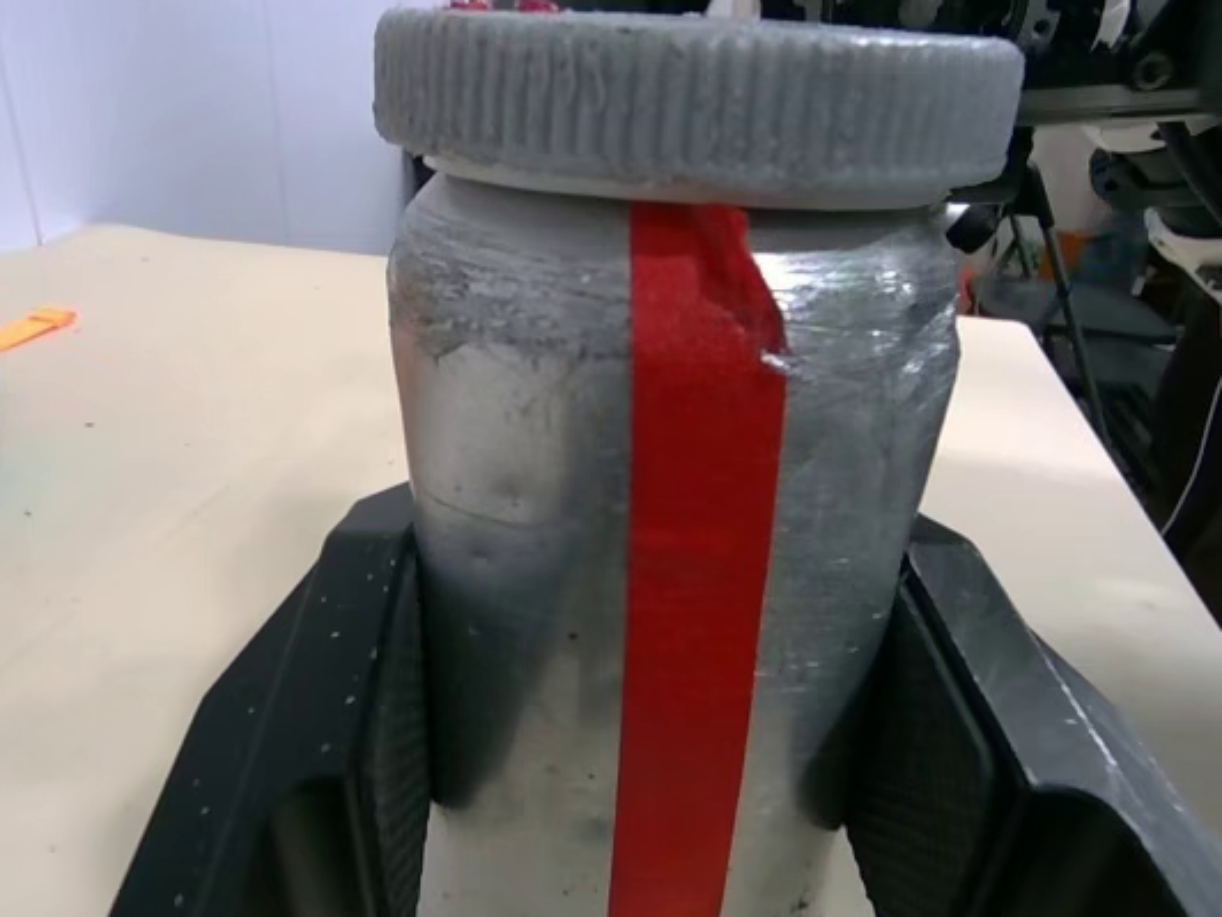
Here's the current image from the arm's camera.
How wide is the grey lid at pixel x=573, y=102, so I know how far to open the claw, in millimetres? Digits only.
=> 11
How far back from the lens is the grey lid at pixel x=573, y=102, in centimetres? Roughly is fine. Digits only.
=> 6
